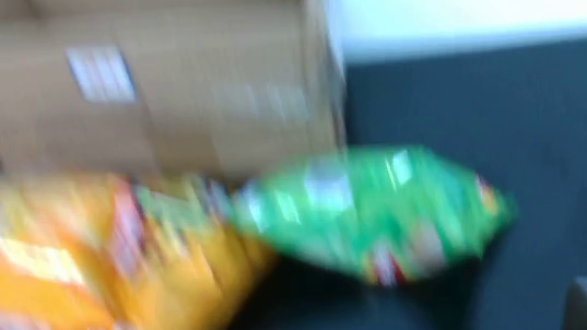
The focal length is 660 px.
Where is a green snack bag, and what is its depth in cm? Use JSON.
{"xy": [385, 216], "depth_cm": 44.2}
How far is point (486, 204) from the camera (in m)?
0.475
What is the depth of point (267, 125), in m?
0.478
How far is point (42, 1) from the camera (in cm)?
64.2
